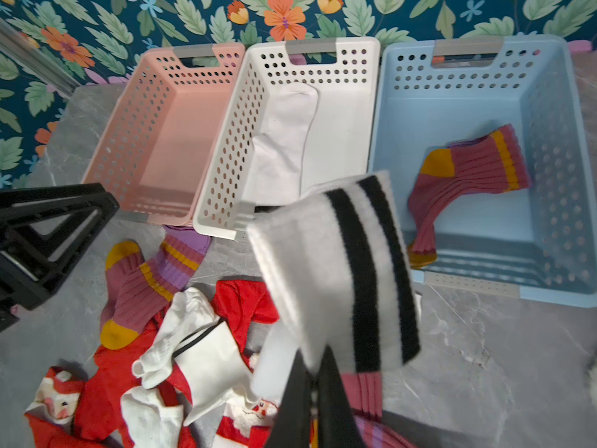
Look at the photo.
Question: Is it the case that the spot at pixel (x=157, y=242) lies farther from the camera than the blue basket at pixel (x=558, y=155)? Answer yes or no.
Answer: yes

Question: How far would I have to move to get from the spot at pixel (x=30, y=426) to the blue basket at pixel (x=558, y=155) in a straight line, in centimetres?
Answer: 75.1 cm

Question: What's the camera's distance to the spot at pixel (x=319, y=36), in centimetres?
Answer: 41.6 cm

Question: What is the direct line distance between the spot at pixel (x=421, y=250) and the spot at pixel (x=499, y=22), in centimetres?
Answer: 34.5 cm

Question: As seen in the photo, which lies farther from the camera: the spot at pixel (x=154, y=388) or the spot at pixel (x=192, y=229)?
Answer: the spot at pixel (x=192, y=229)

Question: From the spot at pixel (x=319, y=36), how far is the spot at pixel (x=157, y=242), in centimetres?
Answer: 42.5 cm

